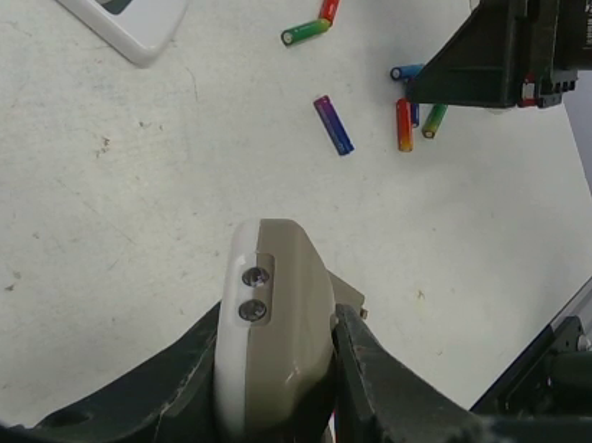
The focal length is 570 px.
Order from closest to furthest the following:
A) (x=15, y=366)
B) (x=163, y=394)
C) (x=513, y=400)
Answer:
(x=163, y=394) < (x=15, y=366) < (x=513, y=400)

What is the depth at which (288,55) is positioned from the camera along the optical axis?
15.25 inches

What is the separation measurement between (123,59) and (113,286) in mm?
119

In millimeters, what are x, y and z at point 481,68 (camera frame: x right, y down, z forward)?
(118, -97, 360)

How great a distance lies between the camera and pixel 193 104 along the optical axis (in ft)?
1.066

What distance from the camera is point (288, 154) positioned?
36.8cm

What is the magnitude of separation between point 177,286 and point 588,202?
23.98 inches

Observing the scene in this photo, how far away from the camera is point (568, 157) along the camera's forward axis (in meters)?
0.694

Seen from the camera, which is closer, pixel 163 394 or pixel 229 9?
pixel 163 394

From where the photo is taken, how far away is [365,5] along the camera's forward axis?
0.459 m

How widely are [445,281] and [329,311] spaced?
1.186ft

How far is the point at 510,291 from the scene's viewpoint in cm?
53.2

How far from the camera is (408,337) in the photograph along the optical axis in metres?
0.414

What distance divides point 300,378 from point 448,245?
1.305 feet

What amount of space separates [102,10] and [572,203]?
1.937 ft

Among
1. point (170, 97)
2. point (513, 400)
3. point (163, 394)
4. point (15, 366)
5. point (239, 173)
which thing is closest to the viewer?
point (163, 394)

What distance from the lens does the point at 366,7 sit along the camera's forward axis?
46.0 centimetres

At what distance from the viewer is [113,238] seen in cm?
27.6

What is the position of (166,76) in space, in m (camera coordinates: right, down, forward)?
(-0.071, -0.079, 0.316)

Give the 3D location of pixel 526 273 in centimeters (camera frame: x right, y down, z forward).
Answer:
(23.2, 5.3, 56.2)

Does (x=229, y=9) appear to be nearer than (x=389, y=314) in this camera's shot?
Yes

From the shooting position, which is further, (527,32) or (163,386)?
(527,32)

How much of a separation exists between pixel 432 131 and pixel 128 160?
278mm
